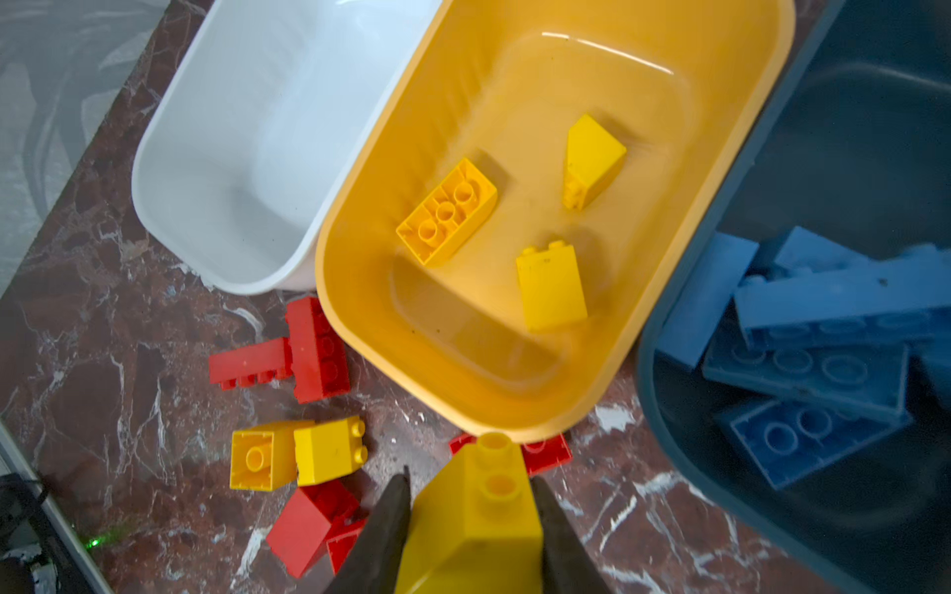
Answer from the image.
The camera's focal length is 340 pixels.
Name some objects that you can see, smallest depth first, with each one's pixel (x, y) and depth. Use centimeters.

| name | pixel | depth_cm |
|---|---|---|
| blue toy block | [858, 371] | 14.0 |
| blue toy block | [799, 247] | 15.6 |
| blue toy block | [788, 442] | 15.8 |
| blue toy block | [704, 298] | 16.3 |
| red toy block | [539, 457] | 18.7 |
| red toy block | [298, 537] | 20.5 |
| red toy block | [340, 543] | 20.7 |
| red toy block | [320, 369] | 21.7 |
| red toy block | [263, 363] | 22.7 |
| yellow plastic bin | [501, 85] | 23.8 |
| white plastic bin | [239, 166] | 28.4 |

